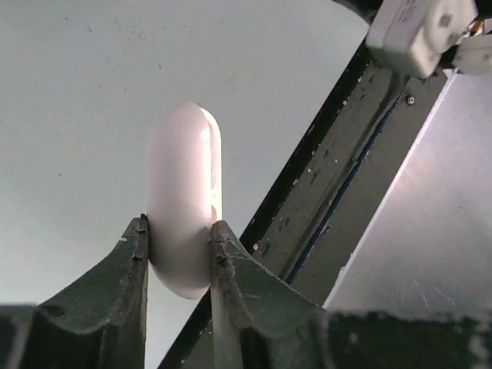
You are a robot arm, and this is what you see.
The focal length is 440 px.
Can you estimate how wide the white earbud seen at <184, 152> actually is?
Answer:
0.023 meters
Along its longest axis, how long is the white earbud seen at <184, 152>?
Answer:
0.063 meters
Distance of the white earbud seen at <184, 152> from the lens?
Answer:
0.137 meters
